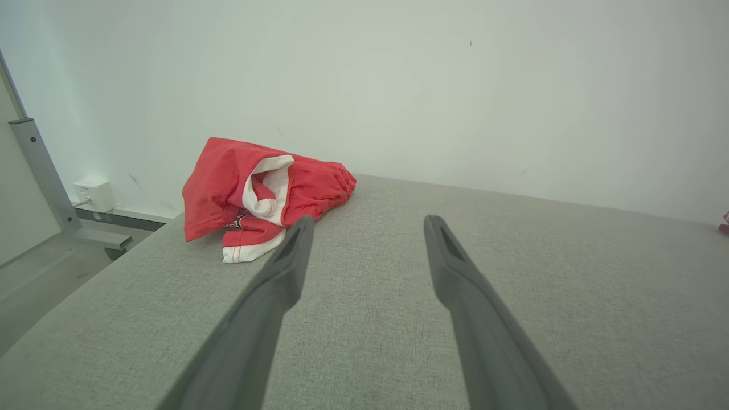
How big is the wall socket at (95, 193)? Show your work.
Real size ~ 11.9 cm
Edge pixels: (88, 176), (103, 212)
Size in the image = sqrt((103 - 88)**2 + (212 - 176)**2) = 39 px
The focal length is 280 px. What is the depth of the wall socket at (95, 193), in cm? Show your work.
Distance from the camera = focal length * real size / size in the image = 280 * 11.9 / 39 = 85.4 cm
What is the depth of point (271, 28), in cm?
57.1
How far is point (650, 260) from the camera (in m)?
0.326
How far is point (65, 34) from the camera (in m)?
0.623
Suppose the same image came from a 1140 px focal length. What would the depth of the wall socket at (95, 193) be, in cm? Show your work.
Distance from the camera = focal length * real size / size in the image = 1140 * 11.9 / 39 = 347.8 cm
